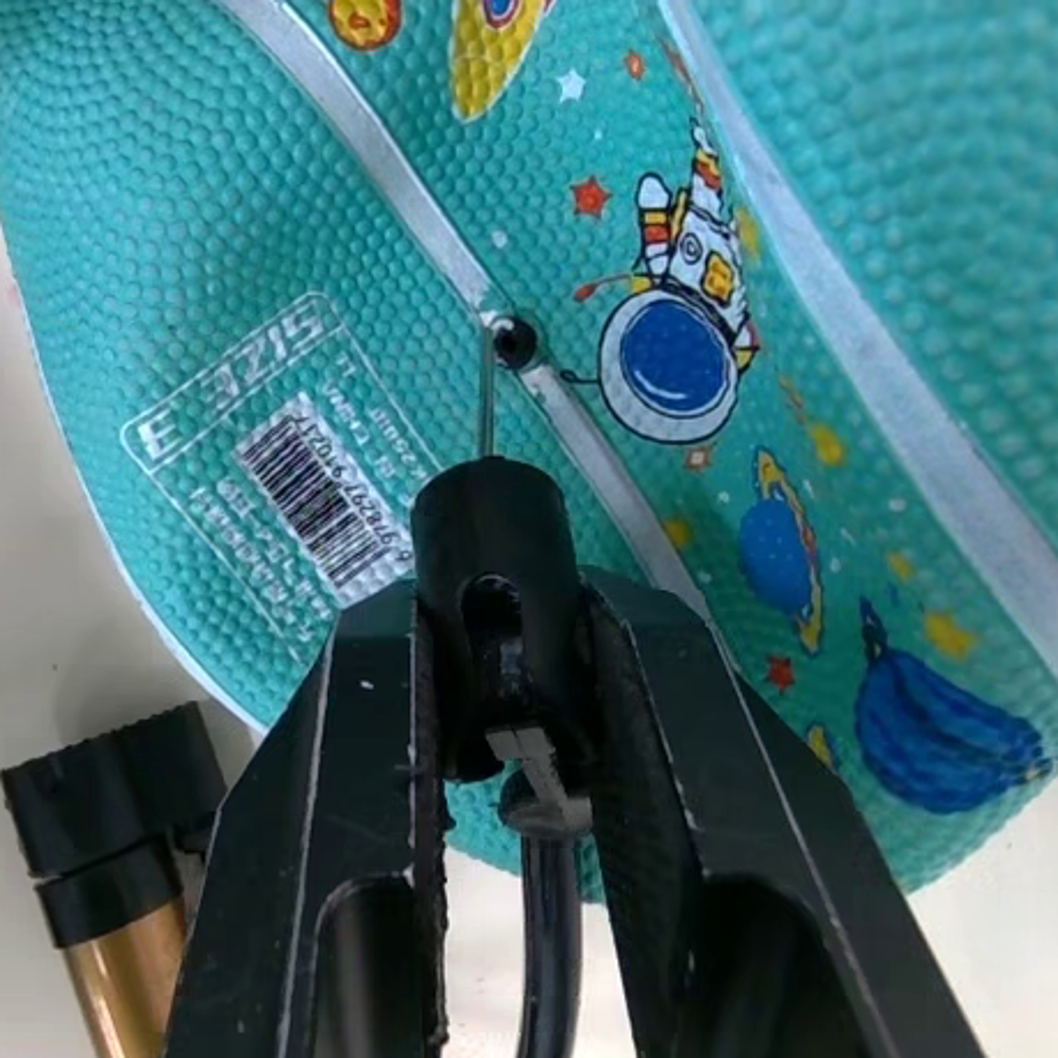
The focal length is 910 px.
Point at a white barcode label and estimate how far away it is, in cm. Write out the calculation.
Location: (356, 542)
Opposite edges: (291, 526), (363, 476)
Apparent size = sqrt((363 - 291)^2 + (526 - 476)^2) = 88 px
True size ≈ 1.3 cm
Depth = focal length * true size / apparent size = 910 * 1.3 / 88 = 13.4 cm
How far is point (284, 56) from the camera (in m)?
0.120
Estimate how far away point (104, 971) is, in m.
0.205
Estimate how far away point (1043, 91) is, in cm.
6.4
